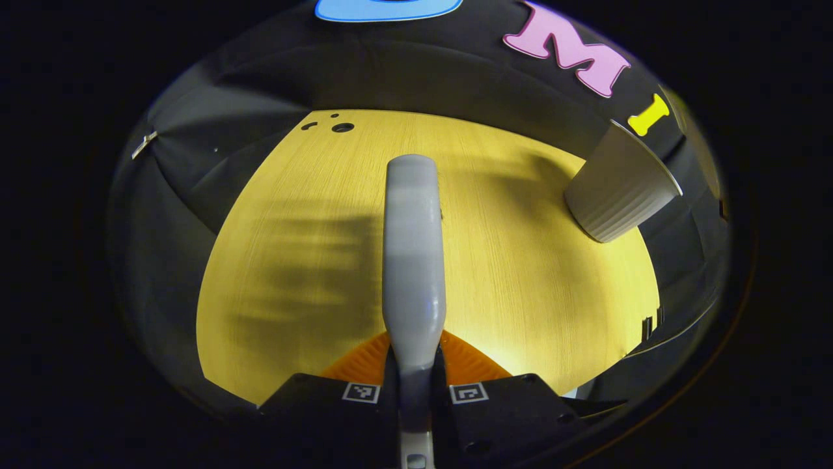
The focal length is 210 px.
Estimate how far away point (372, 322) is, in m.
0.173
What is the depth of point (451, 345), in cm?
11.0
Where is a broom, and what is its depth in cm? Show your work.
Location: (413, 253)
Opposite edges: (382, 311), (445, 311)
Apparent size = 445 - 382 = 63 px
True size ≈ 3.1 cm
Depth = focal length × true size / apparent size = 210 × 3.1 / 63 = 10.3 cm
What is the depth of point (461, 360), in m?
0.093
